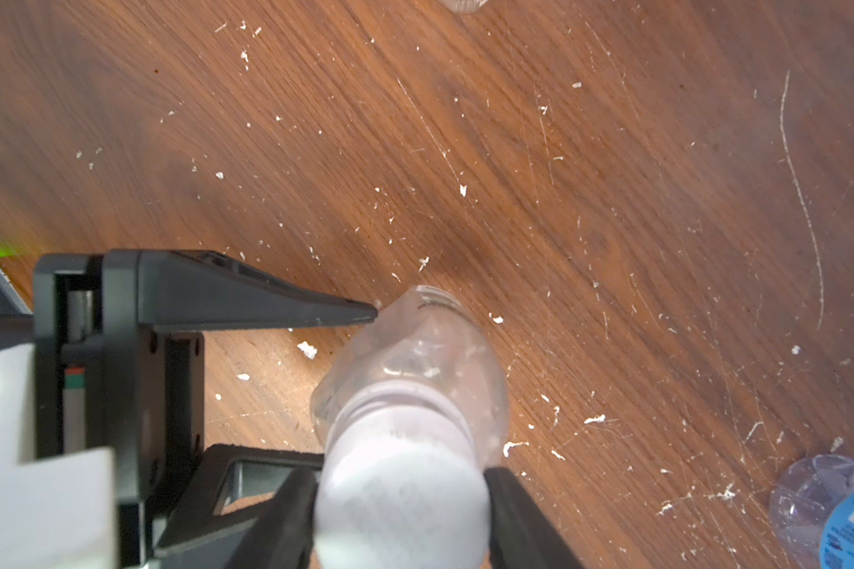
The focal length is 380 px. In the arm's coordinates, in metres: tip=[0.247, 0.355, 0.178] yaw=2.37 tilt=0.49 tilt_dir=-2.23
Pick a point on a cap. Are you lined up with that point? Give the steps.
Cap: pixel (403, 524)
Spot straight below the gripper: (385, 490)
Offset right in the image ≈ 0.005 m
Offset up in the image ≈ 0.002 m
Image right, in the arm's axes = (cos(yaw), sin(yaw)) = (cos(2.37), sin(2.37)) = (-0.717, 0.697)
Image up, in the arm's axes = (-sin(yaw), cos(yaw)) = (-0.697, -0.717)
Move = offset right × image right + offset up × image up = 0.005 × (-0.717, 0.697) + 0.002 × (-0.697, -0.717) = (-0.005, 0.002) m
Target = tip + move = (0.247, 0.355) + (-0.005, 0.002) = (0.242, 0.357) m
Distance to move = √((-0.005)² + 0.002²) = 0.005 m
Lined up (within 0.02 m)? 0.005 < 0.02, so yes
